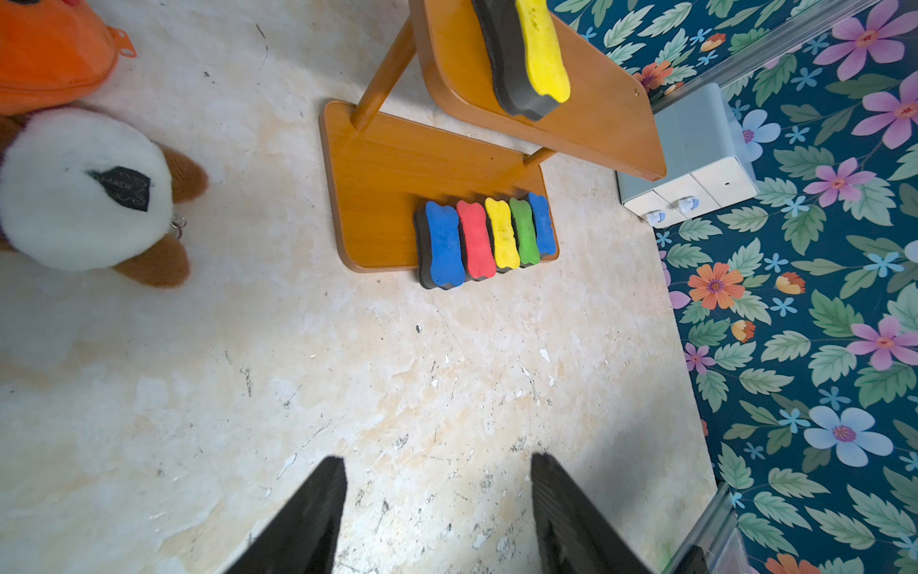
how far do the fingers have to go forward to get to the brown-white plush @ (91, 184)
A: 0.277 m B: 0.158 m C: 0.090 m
C
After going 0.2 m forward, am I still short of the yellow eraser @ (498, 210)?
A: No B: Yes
B
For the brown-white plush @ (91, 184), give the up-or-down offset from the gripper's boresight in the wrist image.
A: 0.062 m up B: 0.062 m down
A
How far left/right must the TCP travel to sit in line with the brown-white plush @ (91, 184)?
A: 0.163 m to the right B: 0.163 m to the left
B
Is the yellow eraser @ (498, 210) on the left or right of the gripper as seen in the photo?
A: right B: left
A
